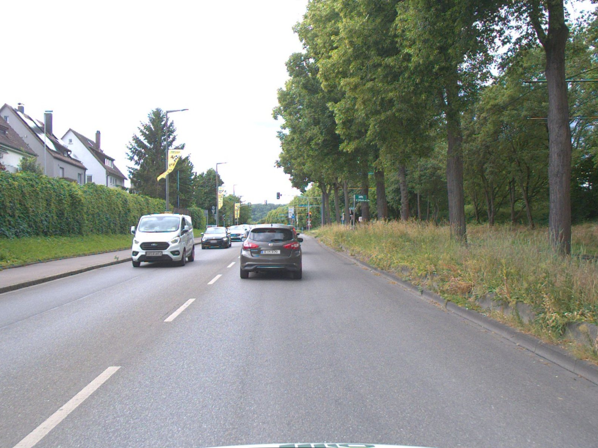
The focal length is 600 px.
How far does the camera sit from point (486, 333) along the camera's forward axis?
28.6 ft

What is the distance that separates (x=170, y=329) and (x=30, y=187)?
868 inches

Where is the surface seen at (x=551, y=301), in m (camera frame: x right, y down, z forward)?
(3.54, 1.04, 8.50)

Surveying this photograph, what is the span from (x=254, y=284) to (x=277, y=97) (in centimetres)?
2329

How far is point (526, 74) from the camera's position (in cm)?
1418

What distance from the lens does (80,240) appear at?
3244cm

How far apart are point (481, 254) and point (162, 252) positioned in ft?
46.8

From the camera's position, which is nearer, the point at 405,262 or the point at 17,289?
the point at 17,289

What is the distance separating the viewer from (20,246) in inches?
971

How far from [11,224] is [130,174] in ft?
169

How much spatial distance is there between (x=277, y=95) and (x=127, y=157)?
4201cm

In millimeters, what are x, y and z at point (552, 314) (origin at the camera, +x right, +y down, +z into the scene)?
(3335, 1134, 7946)

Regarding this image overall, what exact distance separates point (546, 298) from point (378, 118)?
12.6 m

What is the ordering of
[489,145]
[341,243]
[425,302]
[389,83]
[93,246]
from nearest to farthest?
[425,302]
[389,83]
[93,246]
[341,243]
[489,145]

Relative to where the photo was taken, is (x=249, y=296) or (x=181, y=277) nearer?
(x=249, y=296)

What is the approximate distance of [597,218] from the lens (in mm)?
42031

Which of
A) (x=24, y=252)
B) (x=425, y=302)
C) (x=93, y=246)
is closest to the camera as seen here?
(x=425, y=302)

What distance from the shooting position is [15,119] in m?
61.4

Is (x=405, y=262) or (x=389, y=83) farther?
(x=389, y=83)

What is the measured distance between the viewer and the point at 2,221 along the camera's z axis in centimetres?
2515

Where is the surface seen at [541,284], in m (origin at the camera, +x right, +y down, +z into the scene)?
(3.48, 0.83, 8.68)

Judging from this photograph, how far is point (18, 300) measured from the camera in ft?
44.1

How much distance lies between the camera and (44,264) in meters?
23.5
